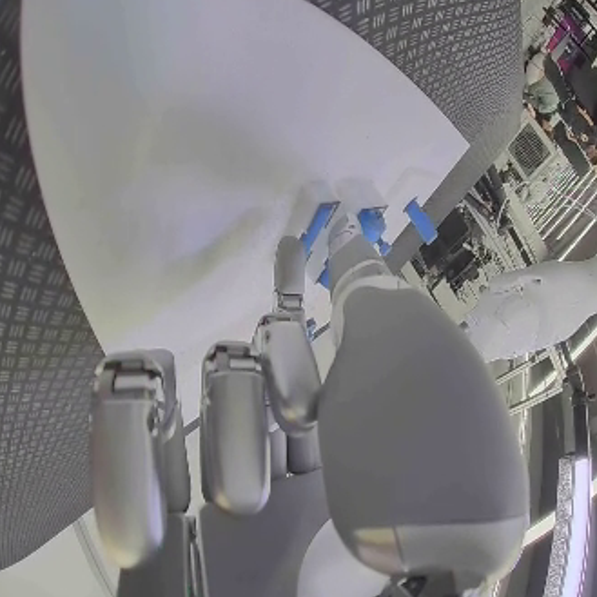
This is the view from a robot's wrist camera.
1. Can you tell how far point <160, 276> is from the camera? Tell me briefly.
Somewhere near 11.0 cm.
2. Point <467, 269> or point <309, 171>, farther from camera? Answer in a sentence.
Point <467, 269> is the more distant one.
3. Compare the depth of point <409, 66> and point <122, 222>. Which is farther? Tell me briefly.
Probably point <409, 66>.
